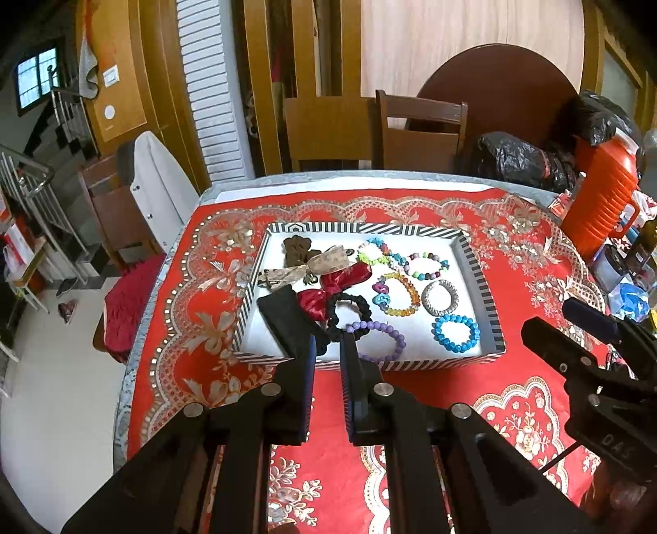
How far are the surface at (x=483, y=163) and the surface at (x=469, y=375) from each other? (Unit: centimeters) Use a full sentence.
In the real scene, the surface at (x=483, y=163) and the surface at (x=469, y=375) are separated by 82 cm, point to point.

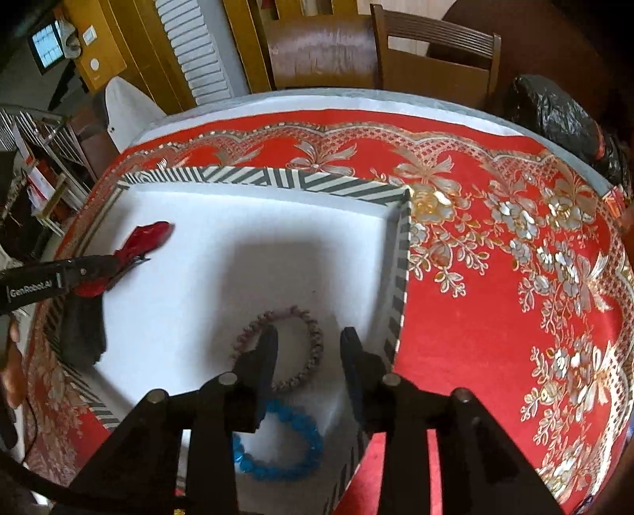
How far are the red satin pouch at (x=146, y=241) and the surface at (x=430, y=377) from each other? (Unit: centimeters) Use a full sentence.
In the real scene, the red satin pouch at (x=146, y=241) and the surface at (x=430, y=377) are separated by 25 cm, point to point.

